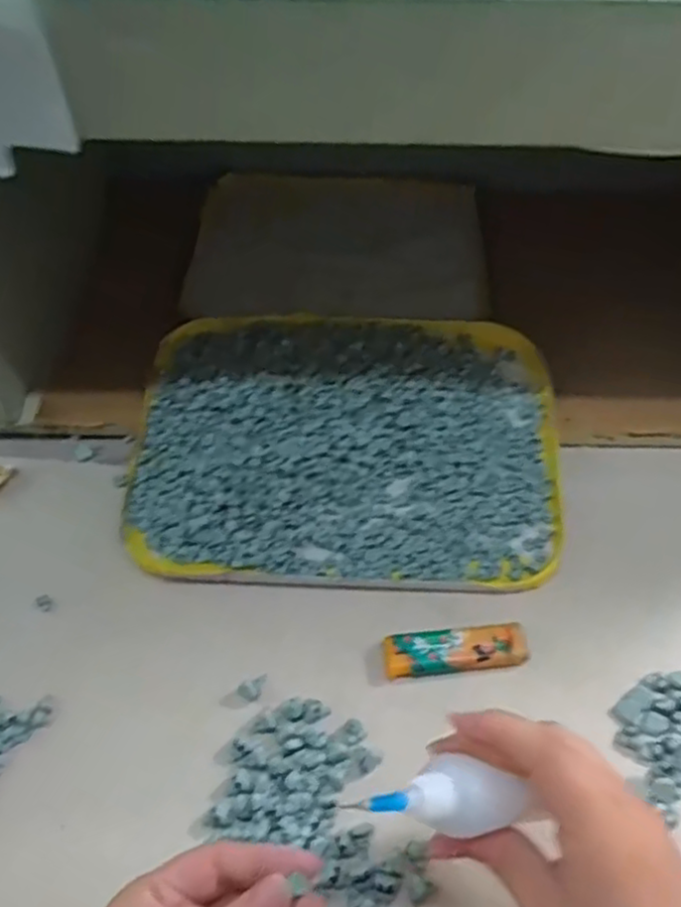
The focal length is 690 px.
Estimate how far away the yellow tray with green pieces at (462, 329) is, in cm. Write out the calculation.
Edges: (128, 467), (562, 484)
Physical size ~ 29.2 cm
Apparent size = sqrt((562 - 128)**2 + (484 - 467)**2) = 434 px
Depth = focal length * physical size / apparent size = 690 * 29.2 / 434 = 46.4 cm
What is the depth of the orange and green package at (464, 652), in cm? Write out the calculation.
Edges: (383, 658), (527, 643)
Physical size ~ 8.1 cm
Apparent size = sqrt((527 - 383)**2 + (658 - 643)**2) = 145 px
Depth = focal length * physical size / apparent size = 690 * 8.1 / 145 = 38.5 cm
